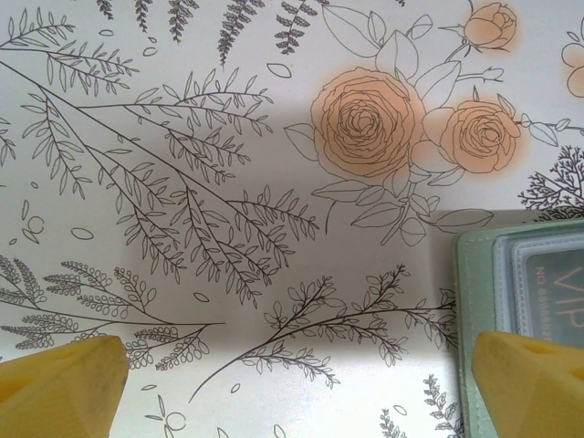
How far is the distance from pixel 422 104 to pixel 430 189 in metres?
0.030

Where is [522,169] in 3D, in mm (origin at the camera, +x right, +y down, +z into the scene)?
(81, -18, 126)

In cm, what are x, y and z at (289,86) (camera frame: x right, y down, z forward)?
(-0.2, -4.7, 12.6)

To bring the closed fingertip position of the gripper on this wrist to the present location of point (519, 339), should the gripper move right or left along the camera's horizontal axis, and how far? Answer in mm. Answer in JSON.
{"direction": "right", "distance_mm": 51}

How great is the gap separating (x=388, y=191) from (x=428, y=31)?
0.060m

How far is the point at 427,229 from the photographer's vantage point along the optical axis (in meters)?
0.125

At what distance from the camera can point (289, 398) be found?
124 millimetres

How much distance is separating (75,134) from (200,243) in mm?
59

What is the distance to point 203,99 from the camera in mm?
125

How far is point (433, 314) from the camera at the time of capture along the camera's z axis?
4.91 inches

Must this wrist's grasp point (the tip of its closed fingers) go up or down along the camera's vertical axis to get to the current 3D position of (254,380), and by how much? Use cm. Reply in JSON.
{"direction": "down", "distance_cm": 2.2}

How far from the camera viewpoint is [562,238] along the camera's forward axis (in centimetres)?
11.8

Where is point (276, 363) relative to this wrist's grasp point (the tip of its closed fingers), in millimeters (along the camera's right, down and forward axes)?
(-8, 16, 30)

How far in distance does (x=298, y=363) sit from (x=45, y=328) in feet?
0.294

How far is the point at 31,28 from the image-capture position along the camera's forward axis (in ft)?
0.411

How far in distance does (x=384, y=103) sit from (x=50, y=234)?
4.99 inches

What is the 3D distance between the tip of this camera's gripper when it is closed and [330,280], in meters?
0.035

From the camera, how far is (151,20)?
126mm

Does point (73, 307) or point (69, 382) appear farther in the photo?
point (73, 307)

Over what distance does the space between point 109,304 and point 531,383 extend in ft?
0.410

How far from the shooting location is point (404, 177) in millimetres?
125

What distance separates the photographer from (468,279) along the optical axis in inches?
4.84

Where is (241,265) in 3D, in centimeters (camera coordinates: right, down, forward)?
(-1.9, 1.6, 12.4)

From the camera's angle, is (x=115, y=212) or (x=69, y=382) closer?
(x=69, y=382)

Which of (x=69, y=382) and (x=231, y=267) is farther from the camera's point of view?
(x=231, y=267)
